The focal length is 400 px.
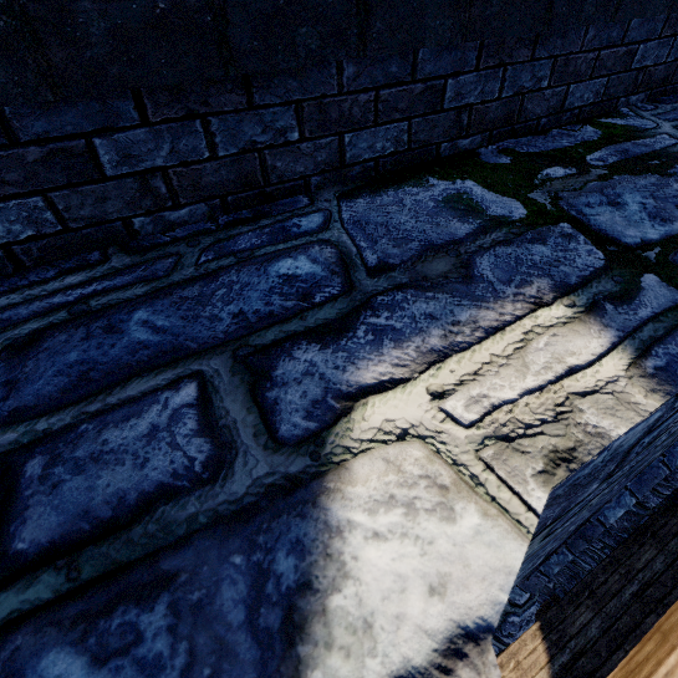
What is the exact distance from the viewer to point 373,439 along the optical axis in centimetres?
91

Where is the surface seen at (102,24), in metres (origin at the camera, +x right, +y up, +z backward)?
(-0.67, 0.90, -1.13)

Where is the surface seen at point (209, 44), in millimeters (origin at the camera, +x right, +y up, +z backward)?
(-416, 955, -1264)

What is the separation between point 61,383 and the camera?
3.53 feet

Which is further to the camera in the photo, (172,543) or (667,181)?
(667,181)

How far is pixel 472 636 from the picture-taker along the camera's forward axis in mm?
660

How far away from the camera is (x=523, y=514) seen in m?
0.78

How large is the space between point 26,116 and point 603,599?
7.80m

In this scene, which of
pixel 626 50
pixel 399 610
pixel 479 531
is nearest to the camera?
pixel 399 610

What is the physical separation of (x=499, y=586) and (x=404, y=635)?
0.18 metres

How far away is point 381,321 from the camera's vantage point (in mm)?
1178

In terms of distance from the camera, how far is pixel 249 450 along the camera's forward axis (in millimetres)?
912

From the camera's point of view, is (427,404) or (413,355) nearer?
(427,404)

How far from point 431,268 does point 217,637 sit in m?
1.12

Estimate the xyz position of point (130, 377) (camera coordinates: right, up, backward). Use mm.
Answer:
(-544, -98, -1079)

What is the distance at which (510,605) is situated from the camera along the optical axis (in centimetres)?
329

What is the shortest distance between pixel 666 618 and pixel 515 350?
0.62m

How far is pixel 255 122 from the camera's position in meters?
1.49

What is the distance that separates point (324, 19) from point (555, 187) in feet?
3.90

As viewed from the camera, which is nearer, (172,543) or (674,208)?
(172,543)

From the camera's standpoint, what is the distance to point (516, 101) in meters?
2.02

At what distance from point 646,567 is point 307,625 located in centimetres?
754

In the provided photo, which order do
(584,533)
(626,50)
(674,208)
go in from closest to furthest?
(674,208) → (626,50) → (584,533)
